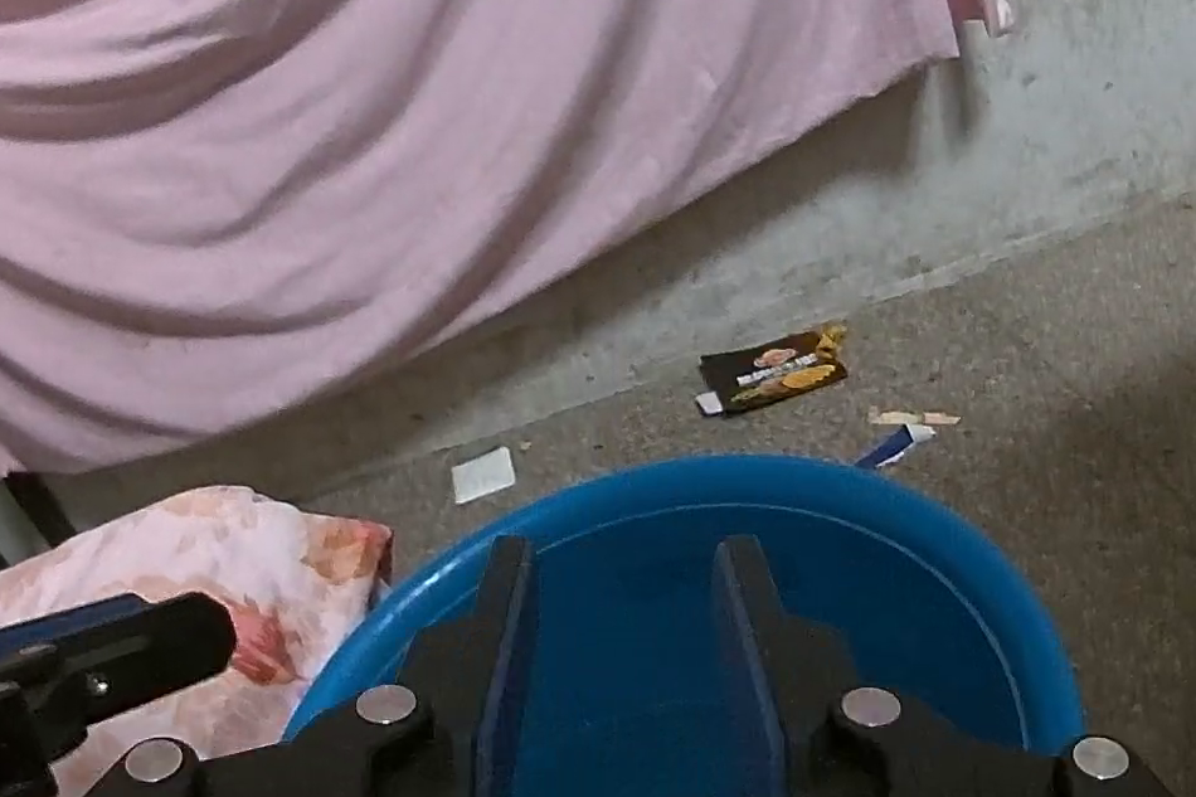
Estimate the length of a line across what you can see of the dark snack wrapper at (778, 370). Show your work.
Real size ≈ 21.3 cm
Opposite edges: (703, 391), (841, 354)
Size in pixels = √((841 - 703)² + (391 - 354)²) = 143 px
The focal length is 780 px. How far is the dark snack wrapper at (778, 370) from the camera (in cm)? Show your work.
Distance from the camera = focal length × real size / size in pixels = 780 × 21.3 / 143 = 116.2 cm
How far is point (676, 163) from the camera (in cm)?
96.5
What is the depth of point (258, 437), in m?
1.189
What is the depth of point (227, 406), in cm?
102.7
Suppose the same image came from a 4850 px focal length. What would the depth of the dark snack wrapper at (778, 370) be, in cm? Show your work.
Distance from the camera = focal length × real size / size in pixels = 4850 × 21.3 / 143 = 722.4 cm
